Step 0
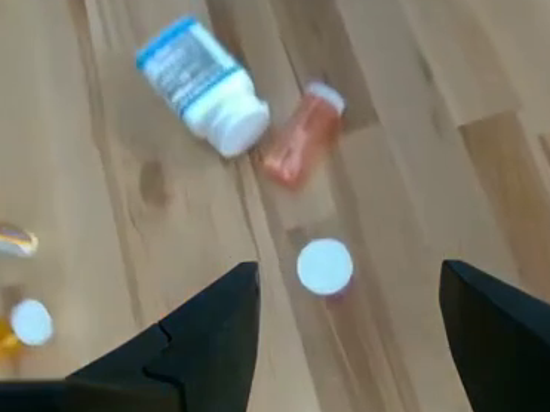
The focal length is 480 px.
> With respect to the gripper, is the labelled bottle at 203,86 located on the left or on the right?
The labelled bottle at 203,86 is positioned to the gripper's left.
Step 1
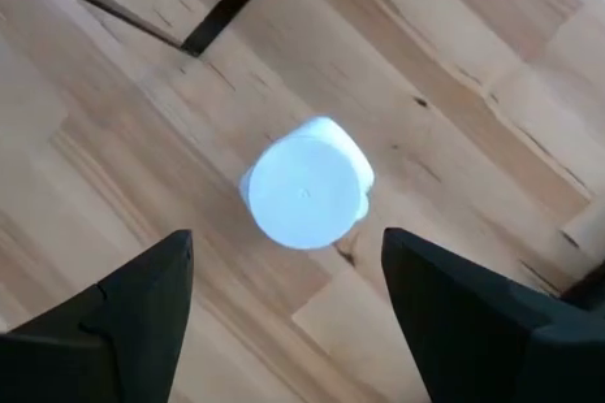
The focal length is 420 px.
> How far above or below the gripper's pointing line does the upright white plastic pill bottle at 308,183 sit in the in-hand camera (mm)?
The vertical component of the upright white plastic pill bottle at 308,183's offset from the gripper axis, in the wrist image, is 2 mm up.
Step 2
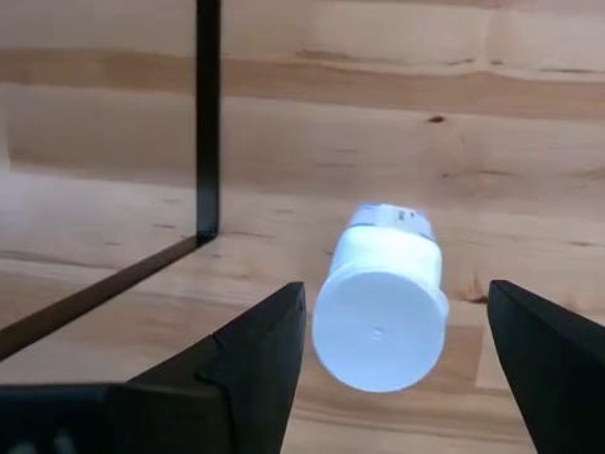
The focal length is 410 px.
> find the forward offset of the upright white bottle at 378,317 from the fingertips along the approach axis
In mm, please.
The gripper's remaining advance to be level with the upright white bottle at 378,317 is 7 mm.
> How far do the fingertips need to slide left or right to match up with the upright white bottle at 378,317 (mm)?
I need to move sideways to line up with the upright white bottle at 378,317, and the move is 7 mm left.
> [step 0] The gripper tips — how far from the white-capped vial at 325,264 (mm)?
The distance separating the white-capped vial at 325,264 from the fingertips is 121 mm.
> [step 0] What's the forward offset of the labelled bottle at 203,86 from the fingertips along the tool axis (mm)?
The gripper's remaining advance to be level with the labelled bottle at 203,86 is 195 mm.
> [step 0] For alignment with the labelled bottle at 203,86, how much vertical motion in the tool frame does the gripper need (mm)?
Measured in the wrist cam image, the labelled bottle at 203,86's vertical distance from the end effector's aim line is 17 mm up.
